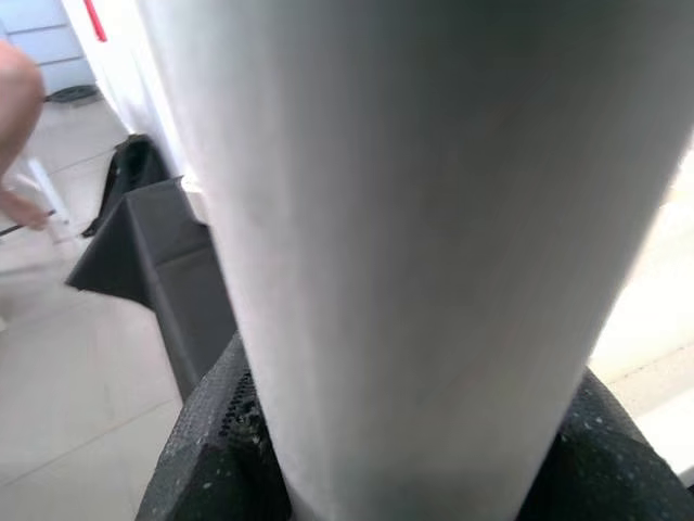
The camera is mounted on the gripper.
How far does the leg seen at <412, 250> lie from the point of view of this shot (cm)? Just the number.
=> 4.5
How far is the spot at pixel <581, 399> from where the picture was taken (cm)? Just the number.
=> 6.5
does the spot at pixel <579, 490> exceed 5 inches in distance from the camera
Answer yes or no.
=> No.
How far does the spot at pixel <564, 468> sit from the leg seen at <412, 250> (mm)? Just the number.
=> 41
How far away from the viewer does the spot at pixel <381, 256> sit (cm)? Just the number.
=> 4.5
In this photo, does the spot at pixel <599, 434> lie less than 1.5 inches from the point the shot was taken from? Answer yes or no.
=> No.
